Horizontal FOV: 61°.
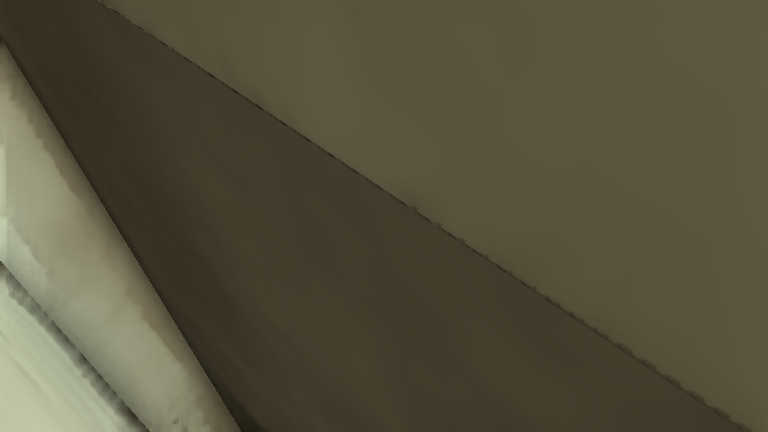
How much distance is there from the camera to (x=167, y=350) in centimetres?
111.2

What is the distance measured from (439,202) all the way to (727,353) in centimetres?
10.1

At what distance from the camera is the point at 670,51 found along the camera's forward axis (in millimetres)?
131

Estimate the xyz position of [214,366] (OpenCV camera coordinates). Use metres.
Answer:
(-0.272, 0.241, 1.048)

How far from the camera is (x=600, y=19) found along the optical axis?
13.8 cm

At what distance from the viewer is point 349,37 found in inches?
8.30

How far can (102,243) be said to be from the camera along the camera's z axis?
0.90m

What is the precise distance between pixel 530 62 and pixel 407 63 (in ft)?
0.15

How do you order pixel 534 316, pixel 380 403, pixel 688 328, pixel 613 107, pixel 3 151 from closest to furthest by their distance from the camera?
pixel 613 107, pixel 688 328, pixel 534 316, pixel 380 403, pixel 3 151

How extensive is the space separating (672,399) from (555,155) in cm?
8.8

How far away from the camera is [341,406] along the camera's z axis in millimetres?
544

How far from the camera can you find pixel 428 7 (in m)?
0.17

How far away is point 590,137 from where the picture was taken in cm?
16.1

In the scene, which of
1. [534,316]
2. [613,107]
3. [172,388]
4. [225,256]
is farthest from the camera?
[172,388]

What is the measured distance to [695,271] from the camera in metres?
0.16

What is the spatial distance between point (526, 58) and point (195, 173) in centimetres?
32.3

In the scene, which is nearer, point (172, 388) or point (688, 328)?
point (688, 328)

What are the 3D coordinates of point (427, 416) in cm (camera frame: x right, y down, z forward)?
(2.6, 11.9, 38.9)

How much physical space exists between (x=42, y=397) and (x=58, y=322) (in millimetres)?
789

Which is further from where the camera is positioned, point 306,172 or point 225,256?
point 225,256

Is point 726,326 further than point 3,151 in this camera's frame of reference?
No

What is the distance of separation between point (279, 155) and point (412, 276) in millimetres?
88

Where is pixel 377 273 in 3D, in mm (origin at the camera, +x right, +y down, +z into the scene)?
(-3, 27, 311)
